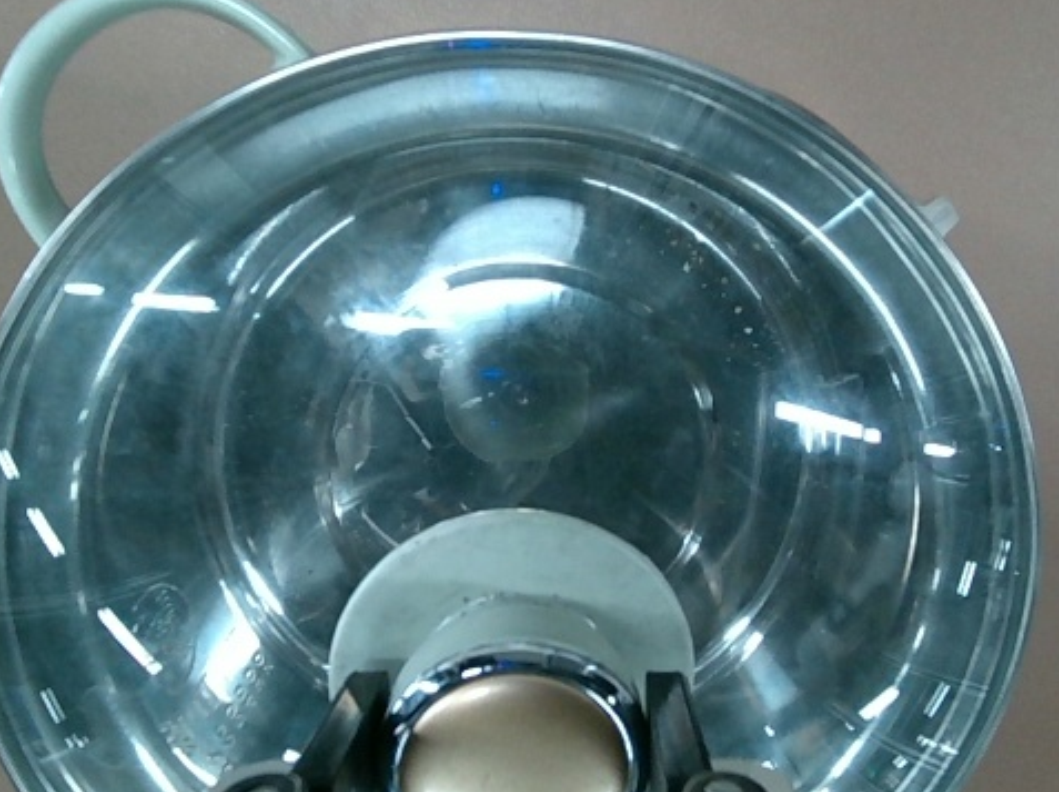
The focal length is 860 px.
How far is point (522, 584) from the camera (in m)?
0.16
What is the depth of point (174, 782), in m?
0.21
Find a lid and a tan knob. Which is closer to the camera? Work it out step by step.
Lid: pixel (431, 282), depth ≈ 20.8 cm
Tan knob: pixel (513, 766), depth ≈ 13.8 cm
Compare the depths: 13.8 < 20.8
Closer: tan knob
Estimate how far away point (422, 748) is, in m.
0.14
